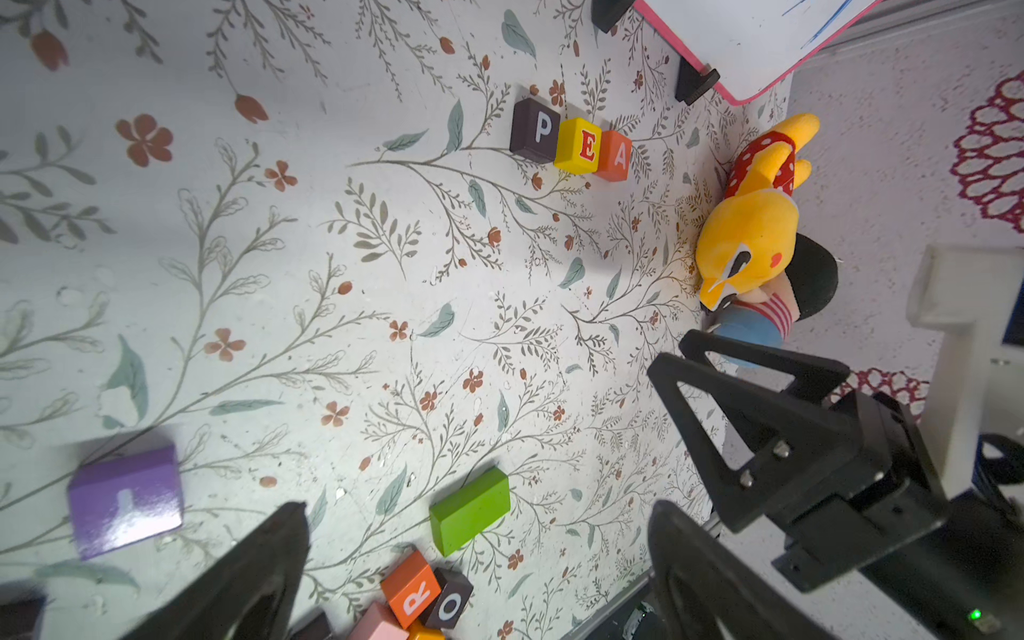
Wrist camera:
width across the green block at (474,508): 3 centimetres
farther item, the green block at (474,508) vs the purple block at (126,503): The green block
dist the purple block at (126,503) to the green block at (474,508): 18 centimetres
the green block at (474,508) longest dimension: 6 centimetres
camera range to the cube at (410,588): 23 centimetres
